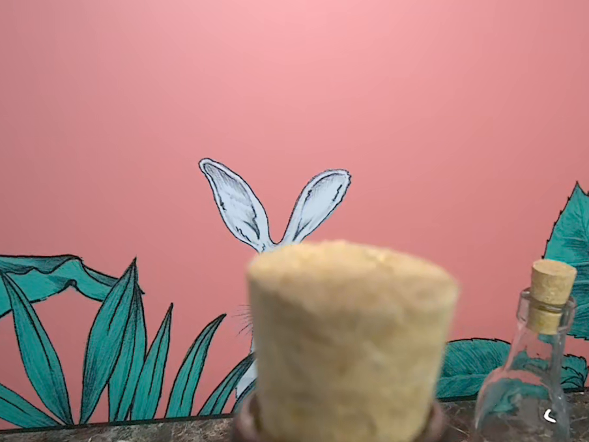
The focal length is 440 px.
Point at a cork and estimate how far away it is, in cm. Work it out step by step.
Position in the image: (553, 275)
Edge pixels: (548, 333), (555, 260)
Span in the image = sqrt((555 - 548)^2 + (333 - 260)^2) = 73 px
Actual span: about 3.8 cm
Depth = focal length * actual span / span in the image = 440 * 3.8 / 73 = 22.9 cm
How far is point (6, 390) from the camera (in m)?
0.52
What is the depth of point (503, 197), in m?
0.54
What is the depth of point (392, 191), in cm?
51.5
